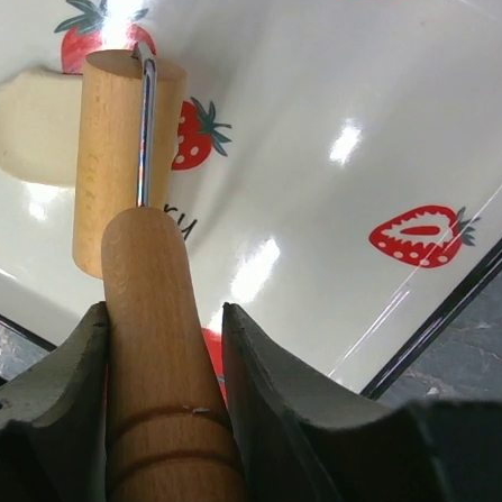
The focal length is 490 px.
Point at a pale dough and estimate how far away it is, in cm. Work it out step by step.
Position in the image: (29, 110)
Edge pixels: (22, 180), (30, 69)
Size in the image = √((30 - 22)² + (180 - 69)²) = 111 px
True size ≈ 5.5 cm
Distance = focal length · true size / size in the image = 490 · 5.5 / 111 = 24.3 cm
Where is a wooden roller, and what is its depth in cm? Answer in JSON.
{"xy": [108, 148], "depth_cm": 19.2}
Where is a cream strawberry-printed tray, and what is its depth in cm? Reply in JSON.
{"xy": [405, 115], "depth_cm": 20.6}
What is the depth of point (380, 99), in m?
0.206
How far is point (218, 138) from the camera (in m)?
0.227
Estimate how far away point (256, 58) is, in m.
0.209
